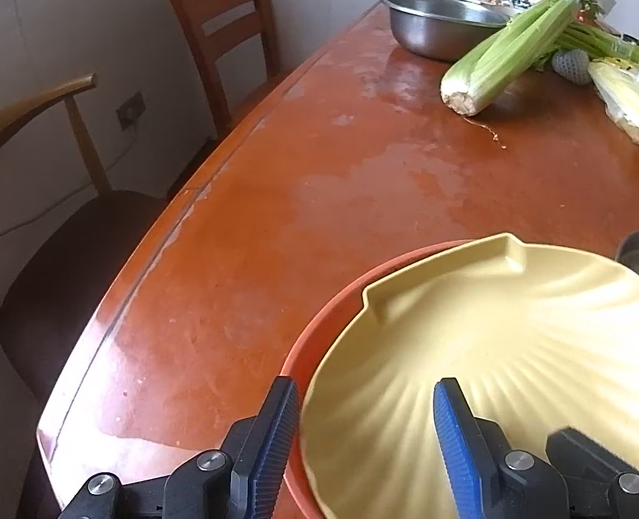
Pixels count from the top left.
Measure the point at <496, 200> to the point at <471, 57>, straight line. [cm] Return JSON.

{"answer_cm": 16.8}

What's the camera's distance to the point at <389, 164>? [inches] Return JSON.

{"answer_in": 10.4}

